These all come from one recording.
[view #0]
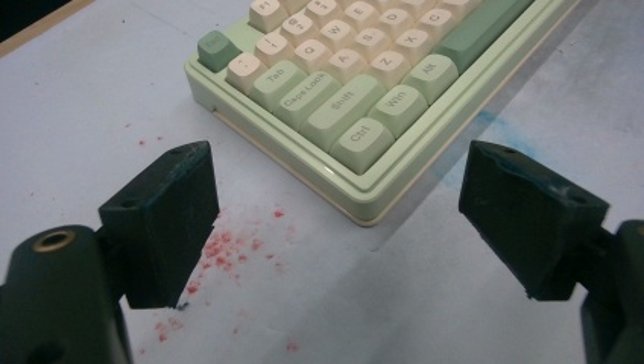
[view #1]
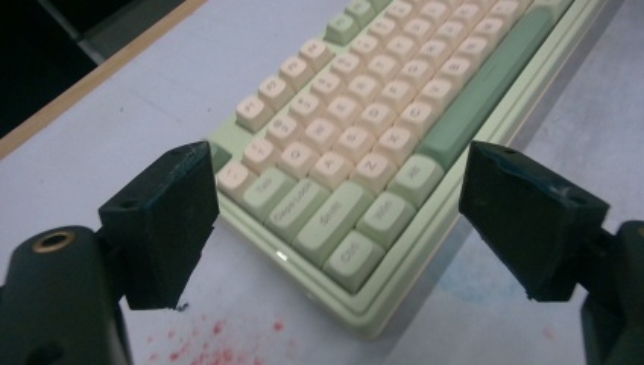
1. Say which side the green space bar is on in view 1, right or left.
right
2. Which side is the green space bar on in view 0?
right
